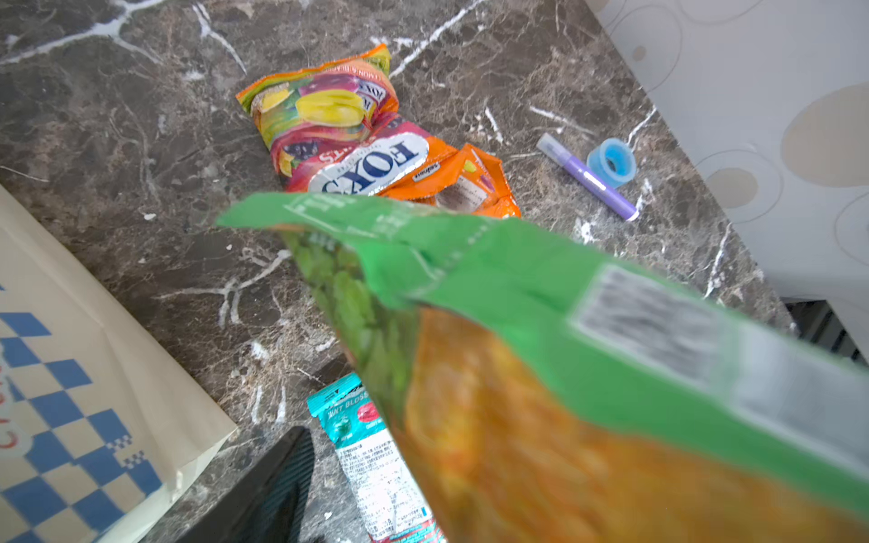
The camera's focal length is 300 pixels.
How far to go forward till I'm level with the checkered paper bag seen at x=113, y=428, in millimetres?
18

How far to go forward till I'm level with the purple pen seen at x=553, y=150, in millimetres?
279

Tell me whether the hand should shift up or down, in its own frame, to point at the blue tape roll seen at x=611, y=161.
up

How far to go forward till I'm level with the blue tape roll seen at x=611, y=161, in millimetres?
289

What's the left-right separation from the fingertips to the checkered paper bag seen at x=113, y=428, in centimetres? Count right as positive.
-12.5

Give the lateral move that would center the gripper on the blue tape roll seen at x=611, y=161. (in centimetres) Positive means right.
20.0

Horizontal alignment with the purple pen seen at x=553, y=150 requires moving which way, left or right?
right

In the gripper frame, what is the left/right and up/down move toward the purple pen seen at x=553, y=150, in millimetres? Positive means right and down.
[130, -49]

